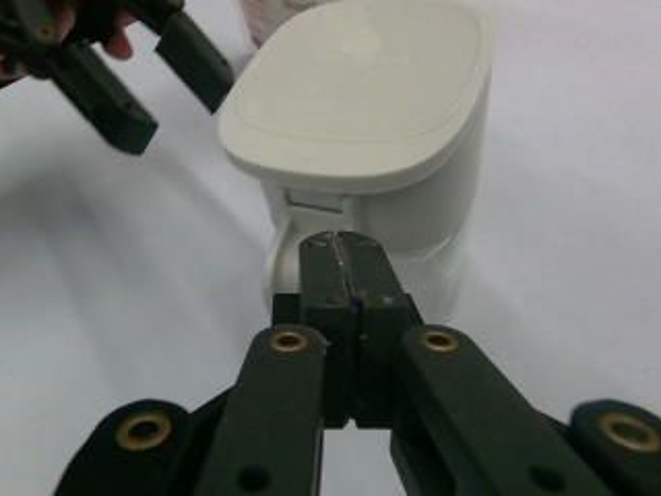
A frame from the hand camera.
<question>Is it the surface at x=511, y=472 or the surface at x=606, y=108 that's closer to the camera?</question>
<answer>surface at x=511, y=472</answer>
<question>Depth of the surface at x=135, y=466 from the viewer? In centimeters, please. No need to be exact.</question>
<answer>5</answer>
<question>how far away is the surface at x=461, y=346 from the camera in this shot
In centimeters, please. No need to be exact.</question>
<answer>7</answer>
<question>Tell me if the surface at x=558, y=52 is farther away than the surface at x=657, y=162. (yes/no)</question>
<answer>yes</answer>
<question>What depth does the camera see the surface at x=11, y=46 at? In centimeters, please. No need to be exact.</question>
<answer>15</answer>
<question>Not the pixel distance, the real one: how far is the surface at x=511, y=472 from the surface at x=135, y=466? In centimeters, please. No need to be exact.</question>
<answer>4</answer>
